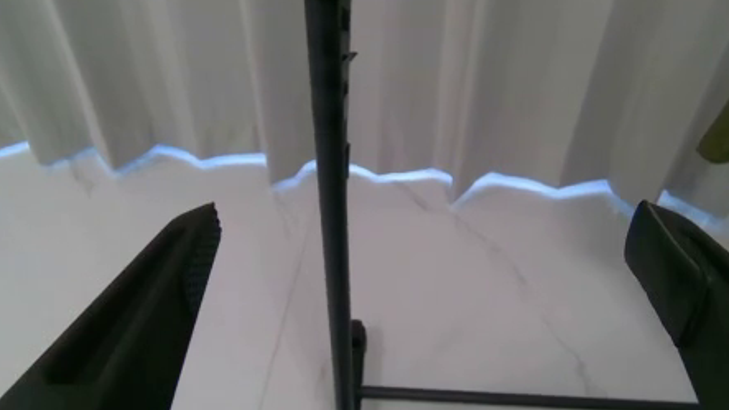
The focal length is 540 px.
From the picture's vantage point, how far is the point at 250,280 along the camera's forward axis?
105.0 centimetres

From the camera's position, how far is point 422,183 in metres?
1.296

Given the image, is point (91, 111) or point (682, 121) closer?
point (682, 121)

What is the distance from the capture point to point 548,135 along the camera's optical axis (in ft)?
3.895

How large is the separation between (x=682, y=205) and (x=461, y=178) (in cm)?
50.8

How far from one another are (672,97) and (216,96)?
964mm

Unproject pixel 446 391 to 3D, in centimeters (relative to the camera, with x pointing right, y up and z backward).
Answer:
(13.7, -30.6, -85.7)

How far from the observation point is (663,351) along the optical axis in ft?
3.028

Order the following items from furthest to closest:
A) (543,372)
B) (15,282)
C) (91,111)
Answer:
1. (91,111)
2. (15,282)
3. (543,372)

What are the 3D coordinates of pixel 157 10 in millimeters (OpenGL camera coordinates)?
(-421, 395, -1118)

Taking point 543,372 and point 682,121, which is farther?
point 682,121

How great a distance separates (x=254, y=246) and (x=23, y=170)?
62.8 cm

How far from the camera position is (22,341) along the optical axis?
92.7 cm

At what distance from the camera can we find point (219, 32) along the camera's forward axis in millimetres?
1122

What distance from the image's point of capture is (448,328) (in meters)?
0.964

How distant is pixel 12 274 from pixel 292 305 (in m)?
0.557

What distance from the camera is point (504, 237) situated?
1153 mm

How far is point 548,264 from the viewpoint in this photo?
109.2 cm

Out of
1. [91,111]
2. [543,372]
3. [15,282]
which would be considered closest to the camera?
[543,372]

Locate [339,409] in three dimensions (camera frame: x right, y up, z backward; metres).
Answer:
(-0.031, -0.267, -0.684)

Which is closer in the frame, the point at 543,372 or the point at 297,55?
the point at 543,372

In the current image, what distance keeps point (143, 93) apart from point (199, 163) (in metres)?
0.205

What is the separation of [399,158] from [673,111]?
23.13 inches
